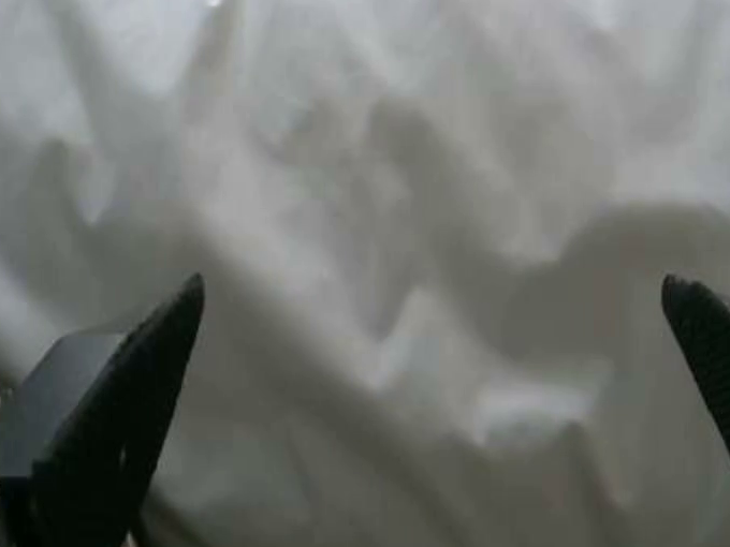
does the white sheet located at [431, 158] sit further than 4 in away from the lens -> Yes
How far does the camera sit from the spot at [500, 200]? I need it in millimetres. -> 218 mm
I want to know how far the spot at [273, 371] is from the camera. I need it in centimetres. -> 22.9 cm
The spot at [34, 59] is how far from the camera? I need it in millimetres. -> 244 mm
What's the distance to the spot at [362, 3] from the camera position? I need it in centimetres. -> 23.3 cm
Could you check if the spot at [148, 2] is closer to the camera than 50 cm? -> Yes
